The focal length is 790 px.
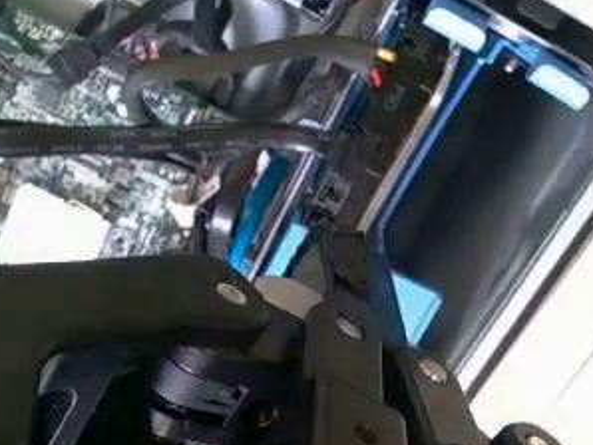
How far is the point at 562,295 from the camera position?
39.4 centimetres

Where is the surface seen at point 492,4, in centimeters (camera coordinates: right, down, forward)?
(5.1, -5.6, 20.9)

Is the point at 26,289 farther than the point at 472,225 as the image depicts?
No

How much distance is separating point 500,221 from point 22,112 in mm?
221

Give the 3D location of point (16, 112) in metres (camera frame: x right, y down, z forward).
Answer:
(-0.126, -0.049, 0.364)

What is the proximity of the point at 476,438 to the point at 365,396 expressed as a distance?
0.020 meters

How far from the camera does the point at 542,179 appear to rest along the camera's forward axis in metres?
0.252

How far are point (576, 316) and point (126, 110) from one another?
0.242m

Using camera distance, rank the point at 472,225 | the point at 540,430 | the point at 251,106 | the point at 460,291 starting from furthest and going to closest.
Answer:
the point at 251,106
the point at 472,225
the point at 460,291
the point at 540,430

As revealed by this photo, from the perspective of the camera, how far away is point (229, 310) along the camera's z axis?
0.359 ft

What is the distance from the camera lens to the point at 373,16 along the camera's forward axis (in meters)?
0.223

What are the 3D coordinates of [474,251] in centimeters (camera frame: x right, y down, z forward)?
(6.2, 1.0, 27.3)

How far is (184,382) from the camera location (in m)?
0.104

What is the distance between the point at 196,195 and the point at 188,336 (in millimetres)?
183

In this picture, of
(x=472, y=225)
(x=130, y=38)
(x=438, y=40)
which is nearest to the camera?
(x=438, y=40)

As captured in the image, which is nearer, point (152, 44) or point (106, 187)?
point (152, 44)

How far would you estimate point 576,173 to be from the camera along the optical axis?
23.0 cm

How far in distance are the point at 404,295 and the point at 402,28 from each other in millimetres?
75

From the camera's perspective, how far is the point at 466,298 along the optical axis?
0.255m

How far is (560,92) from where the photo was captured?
20.5cm

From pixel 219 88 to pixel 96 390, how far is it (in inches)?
10.78

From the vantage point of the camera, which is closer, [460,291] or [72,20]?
[460,291]

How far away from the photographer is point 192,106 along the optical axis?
35.9 centimetres
